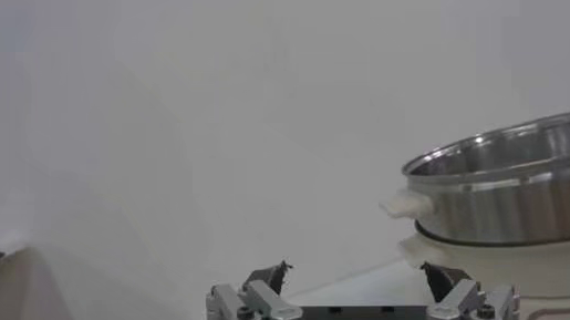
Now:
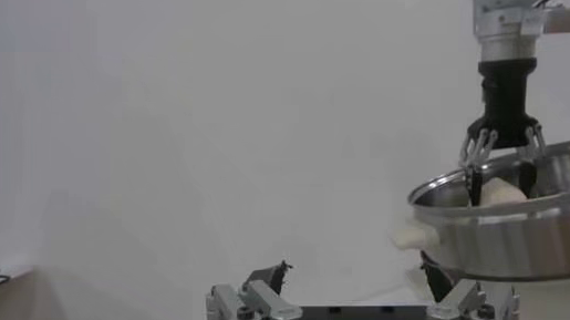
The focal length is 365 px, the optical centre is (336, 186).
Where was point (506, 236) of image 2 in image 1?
[499, 202]
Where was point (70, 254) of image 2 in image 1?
[64, 231]
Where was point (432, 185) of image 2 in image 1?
[427, 158]
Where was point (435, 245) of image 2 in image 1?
[429, 214]
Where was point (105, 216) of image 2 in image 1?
[98, 193]
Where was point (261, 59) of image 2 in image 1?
[254, 32]
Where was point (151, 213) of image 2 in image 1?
[144, 190]
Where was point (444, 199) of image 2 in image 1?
[438, 171]
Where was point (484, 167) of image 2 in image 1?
[478, 140]
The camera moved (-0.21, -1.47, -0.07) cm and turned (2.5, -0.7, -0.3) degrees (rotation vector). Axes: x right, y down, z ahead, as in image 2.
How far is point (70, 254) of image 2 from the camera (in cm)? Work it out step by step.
In image 1: (64, 231)
Lens distortion: small
Without the rotation = (64, 231) rotated by (-2.5, 0.7, 0.3) degrees = (69, 245)
Parallax in y = 245 - 254 = -9 px, too small to triangulate
Estimated depth ~ 63.6 cm
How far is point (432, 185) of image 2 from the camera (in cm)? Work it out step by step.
In image 1: (427, 158)
Lens distortion: small
Without the rotation = (427, 158) rotated by (-2.5, 0.7, 0.3) degrees = (432, 174)
Parallax in y = 174 - 185 = -11 px
Pixels from centre = 174 - 186 = -12 px
Depth = (focal length * move down - pixels from centre * move ahead) / parallax = (365 * (-1.47) - (-12) * (-0.07)) / (-11) = (-536.55 - 0.84) / (-11) = -537.39 / (-11) = 48.9 cm
